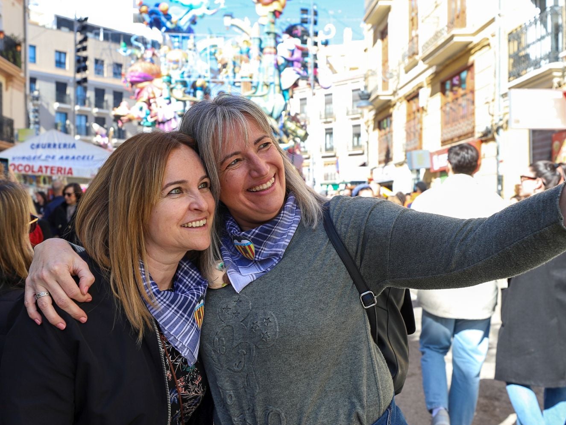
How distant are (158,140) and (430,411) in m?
3.17

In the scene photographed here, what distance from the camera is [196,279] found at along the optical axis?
1953mm

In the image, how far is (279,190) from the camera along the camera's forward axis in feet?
6.68

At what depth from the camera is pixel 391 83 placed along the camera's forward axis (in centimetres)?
2451

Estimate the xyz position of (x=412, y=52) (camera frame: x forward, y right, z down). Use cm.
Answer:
(2116, 450, -560)

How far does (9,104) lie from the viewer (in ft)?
71.4

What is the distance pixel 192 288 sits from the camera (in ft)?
6.28

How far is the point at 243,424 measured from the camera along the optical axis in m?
1.85

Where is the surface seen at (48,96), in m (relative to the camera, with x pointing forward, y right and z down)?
(51.29, -20.22, -9.96)

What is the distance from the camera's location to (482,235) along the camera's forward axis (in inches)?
61.7

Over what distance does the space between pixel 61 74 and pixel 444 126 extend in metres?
42.1

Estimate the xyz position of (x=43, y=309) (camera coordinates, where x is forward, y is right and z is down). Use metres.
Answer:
(1.58, -0.63, 0.26)

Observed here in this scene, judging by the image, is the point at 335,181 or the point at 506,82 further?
the point at 335,181

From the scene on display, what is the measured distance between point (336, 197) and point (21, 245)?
1.19 metres

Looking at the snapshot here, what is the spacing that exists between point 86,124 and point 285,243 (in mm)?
56548

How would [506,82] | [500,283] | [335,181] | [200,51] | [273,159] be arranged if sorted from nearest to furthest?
[273,159], [500,283], [506,82], [200,51], [335,181]

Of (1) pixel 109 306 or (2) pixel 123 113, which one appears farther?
(2) pixel 123 113

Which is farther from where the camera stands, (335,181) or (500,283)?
(335,181)

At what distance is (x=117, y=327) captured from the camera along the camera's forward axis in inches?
66.3

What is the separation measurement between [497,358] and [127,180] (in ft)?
9.69

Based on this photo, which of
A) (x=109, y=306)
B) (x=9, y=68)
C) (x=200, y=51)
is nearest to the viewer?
(x=109, y=306)

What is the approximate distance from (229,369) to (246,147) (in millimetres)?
730

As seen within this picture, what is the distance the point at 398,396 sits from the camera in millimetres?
5180
